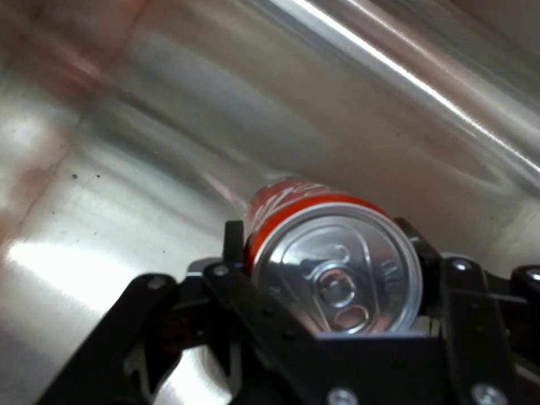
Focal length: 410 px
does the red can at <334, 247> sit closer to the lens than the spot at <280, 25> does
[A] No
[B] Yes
B
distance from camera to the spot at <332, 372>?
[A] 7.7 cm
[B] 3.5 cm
A
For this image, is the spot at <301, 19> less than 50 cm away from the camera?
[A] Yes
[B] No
A
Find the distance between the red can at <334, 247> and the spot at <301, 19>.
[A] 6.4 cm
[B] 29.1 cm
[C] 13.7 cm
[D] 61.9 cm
C
